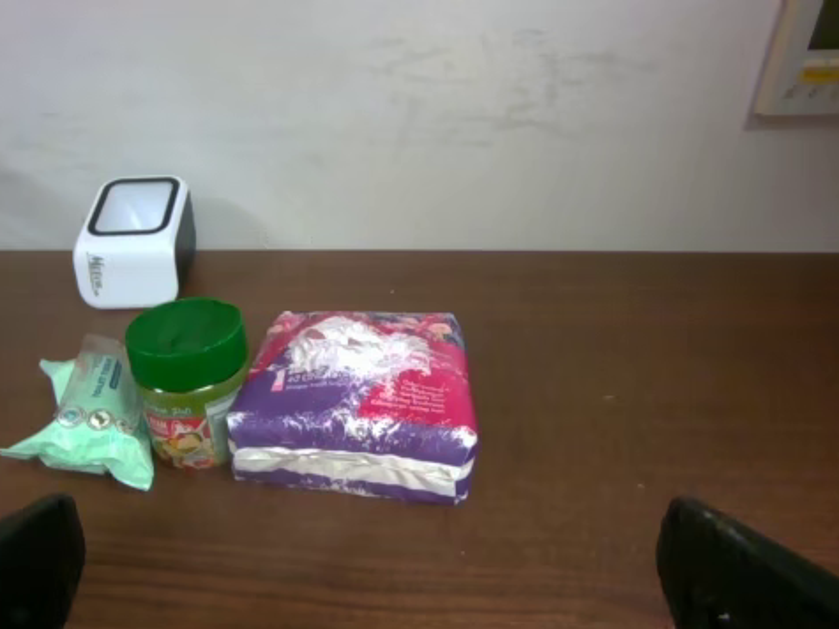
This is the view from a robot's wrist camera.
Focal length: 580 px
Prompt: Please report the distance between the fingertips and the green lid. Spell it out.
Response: twenty-three centimetres

